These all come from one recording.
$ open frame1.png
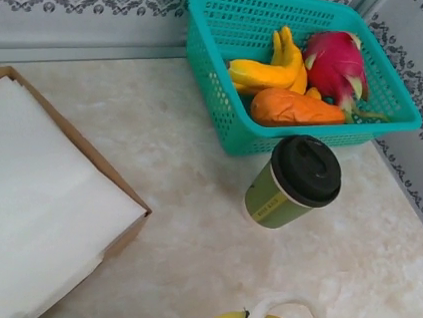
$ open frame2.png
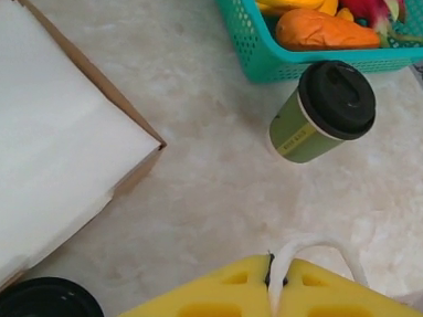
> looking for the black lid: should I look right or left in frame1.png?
right
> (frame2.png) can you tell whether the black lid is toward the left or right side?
right
